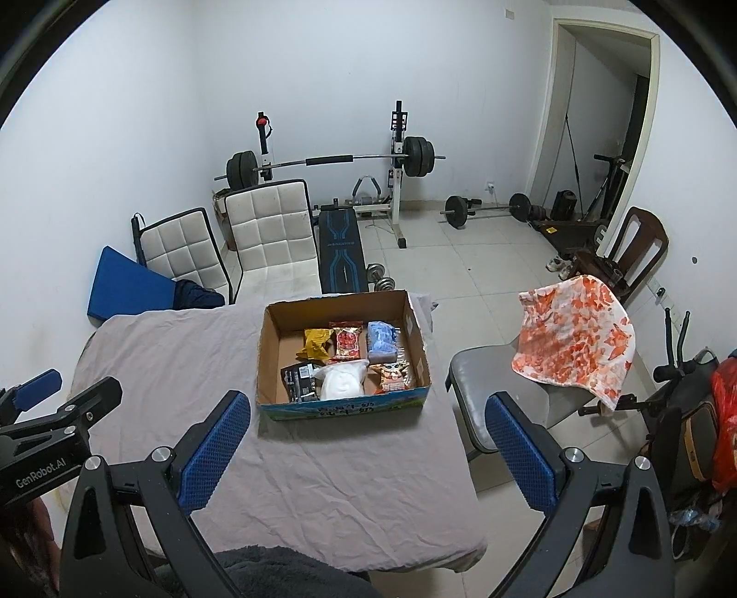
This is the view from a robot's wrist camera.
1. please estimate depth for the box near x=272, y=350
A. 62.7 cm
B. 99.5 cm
A.
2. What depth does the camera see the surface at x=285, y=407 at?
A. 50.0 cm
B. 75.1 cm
A.
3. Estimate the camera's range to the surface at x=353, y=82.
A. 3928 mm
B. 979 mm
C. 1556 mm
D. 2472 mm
C.
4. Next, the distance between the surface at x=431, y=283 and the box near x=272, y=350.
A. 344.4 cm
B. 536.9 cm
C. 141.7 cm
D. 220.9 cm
C.
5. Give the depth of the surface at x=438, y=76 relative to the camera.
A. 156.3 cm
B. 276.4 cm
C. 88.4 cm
A.
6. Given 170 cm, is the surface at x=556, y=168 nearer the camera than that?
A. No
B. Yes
A.
